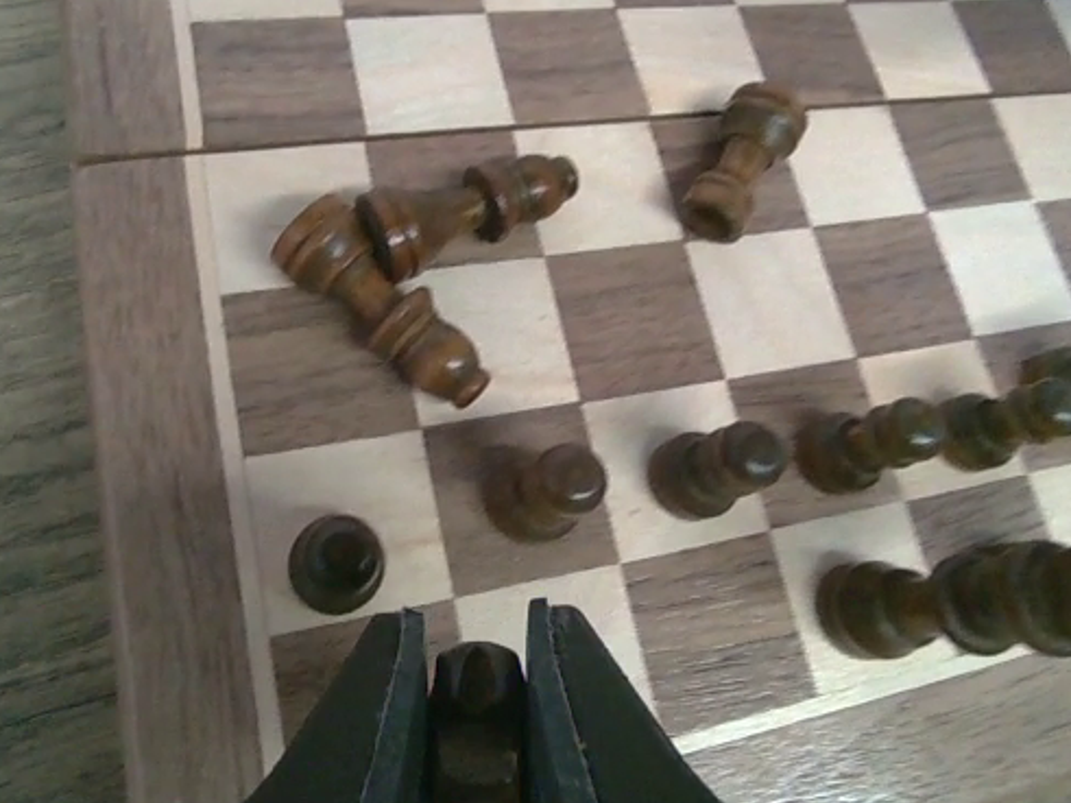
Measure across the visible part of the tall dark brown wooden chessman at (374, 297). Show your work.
Actual size ≈ 4.3 cm
Opposite edges: (296, 218), (476, 399)
Apparent size = √((476 − 296)² + (399 − 218)²) = 255 px
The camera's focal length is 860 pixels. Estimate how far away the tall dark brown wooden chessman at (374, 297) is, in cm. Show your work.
Depth = focal length × actual size / apparent size = 860 × 4.3 / 255 = 14.5 cm
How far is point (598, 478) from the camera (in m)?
0.128
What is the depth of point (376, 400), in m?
0.152
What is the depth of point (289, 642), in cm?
13.6
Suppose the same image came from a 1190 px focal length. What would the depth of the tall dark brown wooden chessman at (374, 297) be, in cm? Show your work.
Depth = focal length × actual size / apparent size = 1190 × 4.3 / 255 = 20.1 cm
